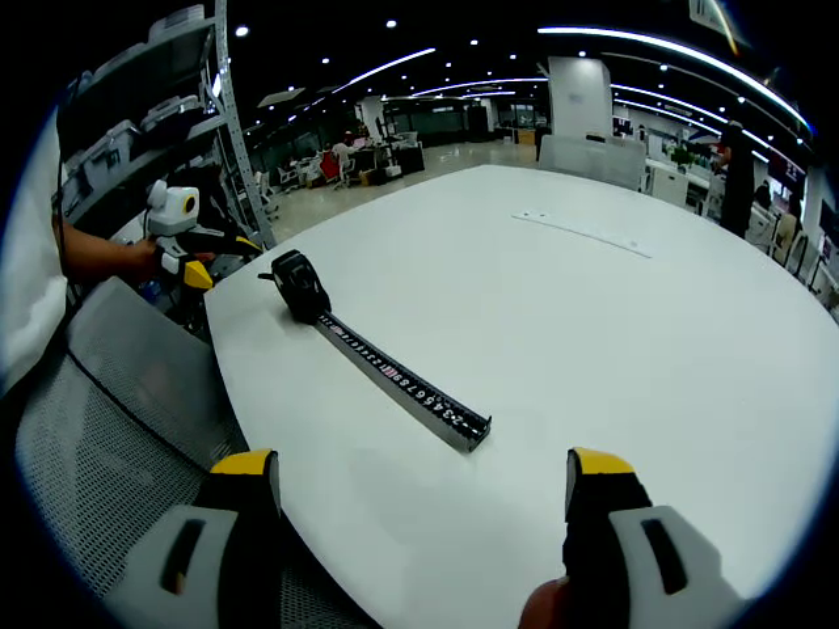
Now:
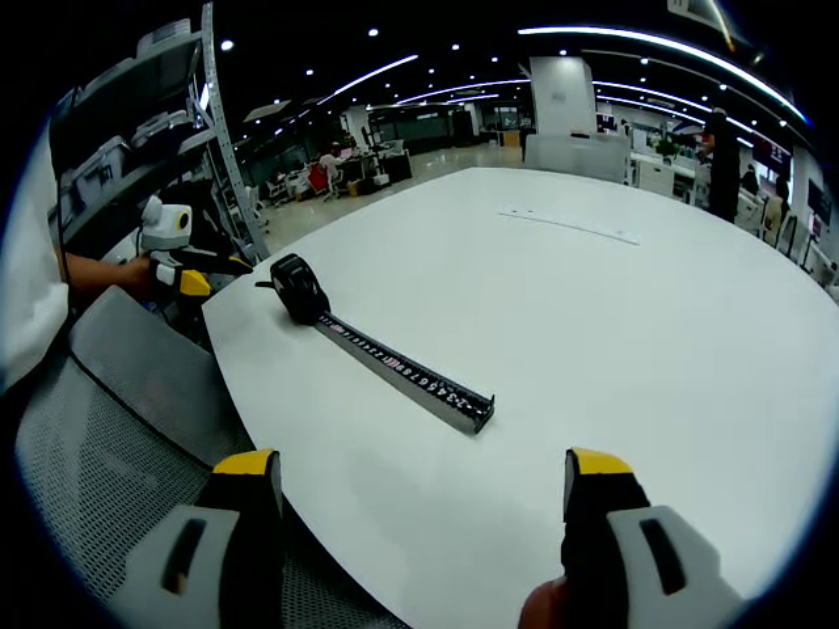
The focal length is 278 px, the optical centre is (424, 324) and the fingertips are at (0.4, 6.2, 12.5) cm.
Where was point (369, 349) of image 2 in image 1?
[367, 355]
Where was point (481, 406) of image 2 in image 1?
[478, 425]
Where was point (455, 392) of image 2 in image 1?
[452, 408]
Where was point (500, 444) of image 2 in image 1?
[494, 464]
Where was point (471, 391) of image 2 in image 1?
[468, 408]
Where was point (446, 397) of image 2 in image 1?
[442, 413]
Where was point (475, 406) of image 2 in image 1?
[471, 425]
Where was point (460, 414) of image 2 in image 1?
[455, 432]
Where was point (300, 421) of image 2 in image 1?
[296, 424]
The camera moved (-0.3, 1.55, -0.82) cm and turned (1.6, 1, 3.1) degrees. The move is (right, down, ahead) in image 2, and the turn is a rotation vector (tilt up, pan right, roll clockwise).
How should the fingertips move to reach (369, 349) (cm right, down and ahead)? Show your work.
Same point in image 1: (367, 355)
Lens distortion: small
Corrected for the turn = (367, 355) rotated by (-1.6, -1, -3.1) degrees = (364, 366)
Shift in y = 366 - 349 = 17 px
Pixels from centre = 366 - 324 = 42 px
Depth = (focal length × move down - pixels from centre × move ahead) / shift = (278 × 1.55 - 42 × (-0.82)) / 17 = (430.9 - (-34.44)) / 17 = 465.34 / 17 = 27.4 cm
Right of the camera ≈ -5.6 cm
Down from the camera ≈ 2.5 cm
Offset = (right, down, depth) - fingertips = (-5.6, 2.5, 27.4) - (0.4, 6.2, 12.5) = (-6.0, -3.7, 14.9) cm
If I closed now, would that point be between the fingertips? no
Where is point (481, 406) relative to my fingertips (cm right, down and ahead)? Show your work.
Same point in image 1: (478, 425)
Lens distortion: too large to triangulate
Depth ≈ 19.7 cm
Right of the camera ≈ 4.3 cm
Down from the camera ≈ 6.1 cm
Offset = (right, down, depth) - fingertips = (4.3, 6.1, 19.7) - (0.4, 6.2, 12.5) = (3.9, -0.1, 7.2) cm
If I closed now, would that point be between the fingertips? no
